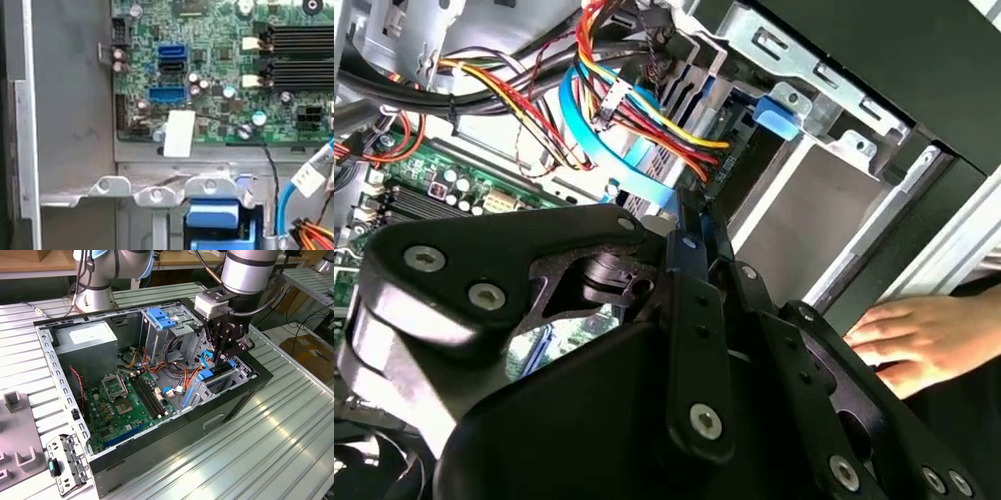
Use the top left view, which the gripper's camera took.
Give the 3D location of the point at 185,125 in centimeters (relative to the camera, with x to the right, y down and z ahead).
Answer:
(1.0, 0.1, 25.0)

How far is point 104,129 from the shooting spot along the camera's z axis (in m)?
0.311

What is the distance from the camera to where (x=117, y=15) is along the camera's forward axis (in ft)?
1.045

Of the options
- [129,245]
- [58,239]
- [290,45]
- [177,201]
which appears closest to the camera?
[177,201]

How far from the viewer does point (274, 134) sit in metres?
0.298

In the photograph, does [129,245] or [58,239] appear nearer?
[58,239]

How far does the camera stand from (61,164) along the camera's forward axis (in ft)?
0.825

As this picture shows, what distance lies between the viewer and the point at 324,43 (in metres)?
0.288

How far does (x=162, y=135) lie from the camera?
303mm

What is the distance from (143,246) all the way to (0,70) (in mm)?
193

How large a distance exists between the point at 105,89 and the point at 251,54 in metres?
0.090

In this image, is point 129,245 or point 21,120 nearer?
point 21,120

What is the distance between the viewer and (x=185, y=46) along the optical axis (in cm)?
30.5

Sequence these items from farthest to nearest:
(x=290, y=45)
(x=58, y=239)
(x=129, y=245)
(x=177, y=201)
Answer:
(x=129, y=245) → (x=290, y=45) → (x=58, y=239) → (x=177, y=201)

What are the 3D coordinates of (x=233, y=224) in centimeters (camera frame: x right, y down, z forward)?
(2.1, 3.2, 15.7)

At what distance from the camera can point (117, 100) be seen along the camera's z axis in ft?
1.028

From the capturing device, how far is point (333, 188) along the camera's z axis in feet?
0.939

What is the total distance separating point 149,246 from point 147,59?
0.397ft

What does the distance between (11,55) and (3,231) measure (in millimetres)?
56

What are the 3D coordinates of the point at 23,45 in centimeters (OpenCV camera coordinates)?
(-4.5, -2.4, 16.7)

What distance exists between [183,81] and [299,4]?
82mm

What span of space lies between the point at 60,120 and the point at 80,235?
6.3cm
